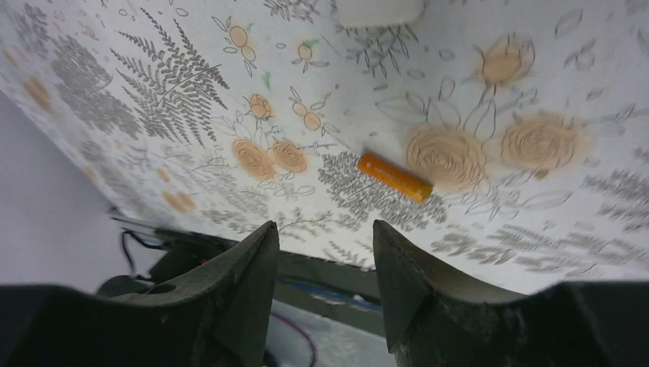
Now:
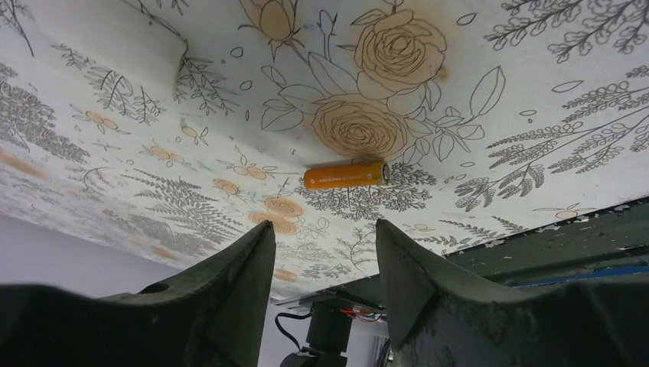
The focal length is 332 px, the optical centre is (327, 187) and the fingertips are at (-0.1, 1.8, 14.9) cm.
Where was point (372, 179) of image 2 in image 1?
[419, 196]
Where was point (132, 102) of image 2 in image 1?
out of view
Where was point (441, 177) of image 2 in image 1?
[451, 222]
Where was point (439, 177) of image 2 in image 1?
[448, 221]
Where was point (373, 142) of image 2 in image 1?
[443, 174]
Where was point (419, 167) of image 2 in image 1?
[446, 207]
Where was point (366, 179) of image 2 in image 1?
[415, 192]
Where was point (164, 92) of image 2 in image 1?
[336, 15]
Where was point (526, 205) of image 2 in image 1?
[474, 269]
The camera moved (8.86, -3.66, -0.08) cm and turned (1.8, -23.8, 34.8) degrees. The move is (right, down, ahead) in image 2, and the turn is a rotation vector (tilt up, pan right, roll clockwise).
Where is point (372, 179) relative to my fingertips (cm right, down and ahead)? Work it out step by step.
In image 1: (419, 196)
Lens distortion: small
With the camera's turn undone = (419, 196) rotated by (-1.8, 23.8, -34.8) degrees = (576, 95)
Parallax in x = 576 - 372 = 204 px
Pixels from centre = 576 - 327 = 249 px
Depth = (focal length · move right - pixels from centre · move ahead) / parallax = (332 · 8.86 - 249 · (-0.08)) / 204 = (2941.52 - (-19.92)) / 204 = 2961.44 / 204 = 14.5 cm
Right of the camera = (x - centre x) · depth / focal length = (372 - 327) · 14.5 / 332 = 2.0 cm
Down from the camera = (y - centre y) · depth / focal length = (179 - 187) · 14.5 / 332 = -0.3 cm
From the fingertips = (right, down, depth) - fingertips = (2.0, -0.3, 14.5) - (-0.1, 1.8, 14.9) = (2.1, -2.1, -0.4) cm
Between the fingers? maybe
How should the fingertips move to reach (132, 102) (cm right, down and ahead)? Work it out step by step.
In image 1: out of view, so can't triangulate
Estimated depth ≈ 15.6 cm
Right of the camera ≈ -9.3 cm
Down from the camera ≈ -4.1 cm
From the fingertips = (right, down, depth) - fingertips = (-9.3, -4.1, 15.6) - (-0.1, 1.8, 14.9) = (-9.2, -5.9, 0.7) cm
Between the fingers? no
